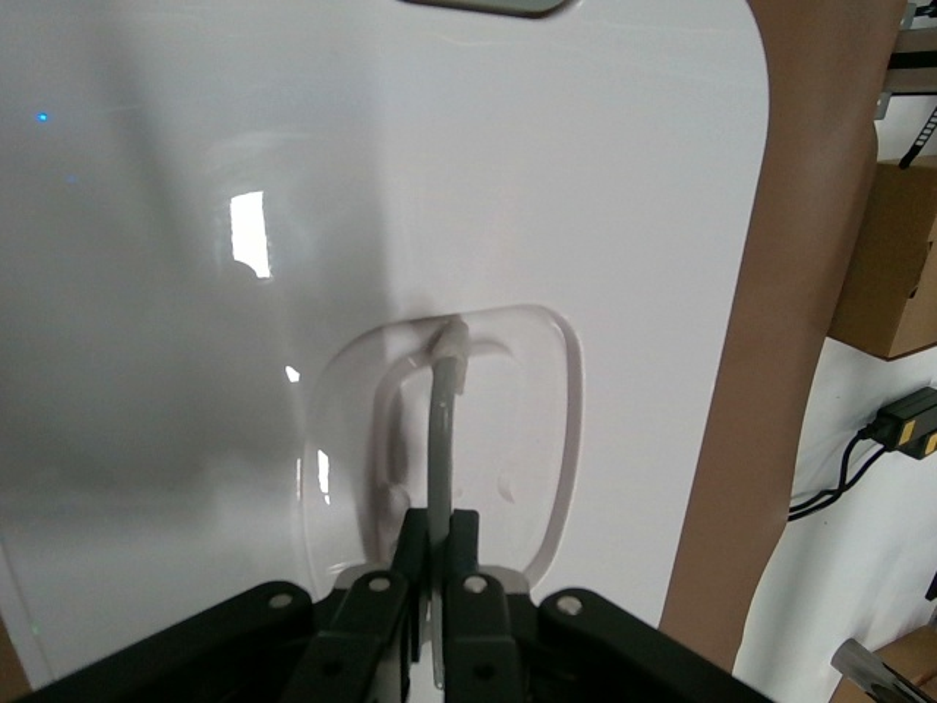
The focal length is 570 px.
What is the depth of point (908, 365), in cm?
69.1
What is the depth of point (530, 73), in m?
0.16
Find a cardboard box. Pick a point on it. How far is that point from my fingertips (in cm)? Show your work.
Where the fingertips would meet: pixel (437, 572), depth ~ 16.4 cm
Cardboard box: pixel (886, 311), depth ~ 50.6 cm
Forward = object depth - fingertip depth = 50.6 - 16.4 = 34.2 cm
Right of the fingertips ~ 38.3 cm
Down from the fingertips ~ -10.4 cm
Distance = sqrt(forward**2 + right**2 + down**2) = sqrt(34.2**2 + 38.3**2 + (-10.4)**2) = 52.4 cm
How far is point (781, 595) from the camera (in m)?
0.73
